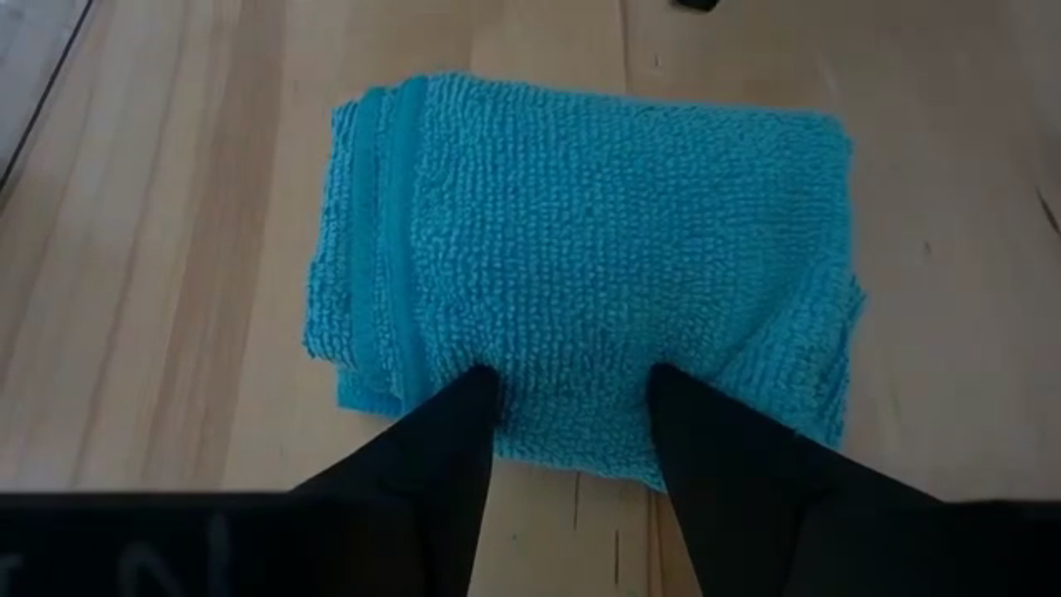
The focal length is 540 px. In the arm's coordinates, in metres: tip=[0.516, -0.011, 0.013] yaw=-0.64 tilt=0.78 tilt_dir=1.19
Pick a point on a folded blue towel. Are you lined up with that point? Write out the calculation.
Folded blue towel: at (581, 274)
Where the gripper would land if lowered straight down: (584, 397)
Error right in the picture: about 0.003 m
Error up in the picture: about 0.019 m
Picture right, in the arm's axes = (cos(yaw), sin(yaw)) = (cos(-0.64), sin(-0.64)) = (0.802, -0.597)
Picture up, in the arm's axes = (-sin(yaw), cos(yaw)) = (0.597, 0.802)
Move = error right * picture right + error up * picture up = 0.003 * (0.802, -0.597) + 0.019 * (0.597, 0.802) = (0.014, 0.013) m
Target = tip + move = (0.516, -0.011) + (0.014, 0.013) = (0.530, 0.002) m
Length of the move = sqrt(0.014^2 + 0.013^2) = 0.019 m
Lined up (within 0.02 m)? 0.019 < 0.02, so yes
